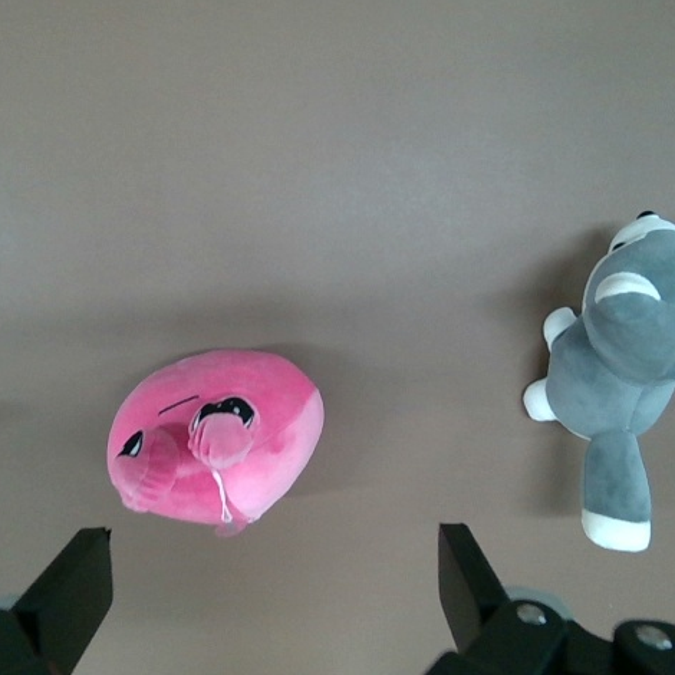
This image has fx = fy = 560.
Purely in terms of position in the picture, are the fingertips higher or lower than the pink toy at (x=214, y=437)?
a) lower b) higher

a) lower

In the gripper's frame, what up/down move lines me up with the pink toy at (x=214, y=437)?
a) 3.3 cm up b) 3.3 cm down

b) 3.3 cm down

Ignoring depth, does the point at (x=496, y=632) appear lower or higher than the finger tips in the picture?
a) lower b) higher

a) lower

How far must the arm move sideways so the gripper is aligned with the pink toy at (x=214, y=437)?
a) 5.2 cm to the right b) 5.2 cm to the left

b) 5.2 cm to the left

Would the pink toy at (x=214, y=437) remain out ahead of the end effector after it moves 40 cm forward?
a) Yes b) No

b) No

